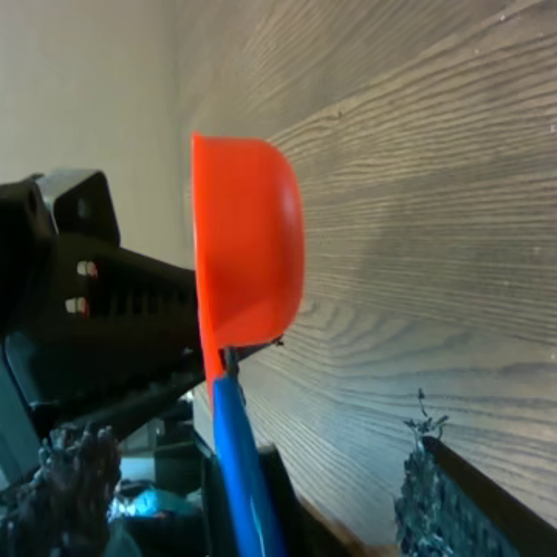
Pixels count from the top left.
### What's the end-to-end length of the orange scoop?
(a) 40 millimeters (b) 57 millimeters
b

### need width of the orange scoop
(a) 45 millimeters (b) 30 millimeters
b

